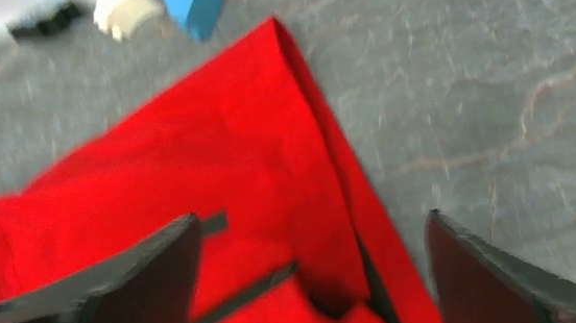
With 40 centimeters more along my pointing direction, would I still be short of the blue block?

no

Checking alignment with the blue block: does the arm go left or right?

left

